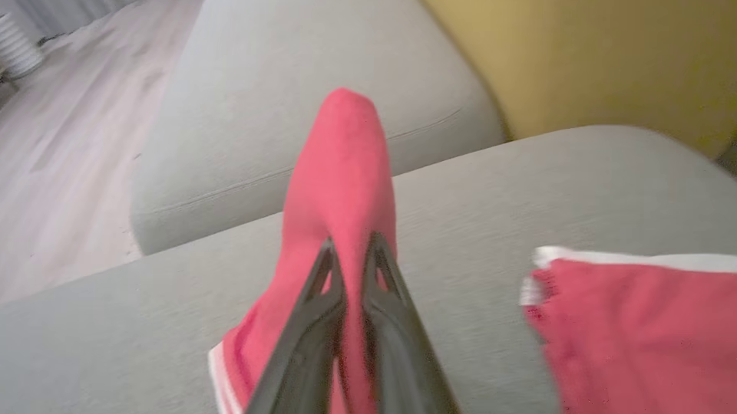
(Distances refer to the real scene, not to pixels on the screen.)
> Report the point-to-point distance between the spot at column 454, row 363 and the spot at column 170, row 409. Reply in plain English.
201 millimeters
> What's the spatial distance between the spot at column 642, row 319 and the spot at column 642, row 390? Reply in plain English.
It comes to 40 millimeters.
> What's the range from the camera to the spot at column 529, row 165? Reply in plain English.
I'd estimate 350 millimeters.
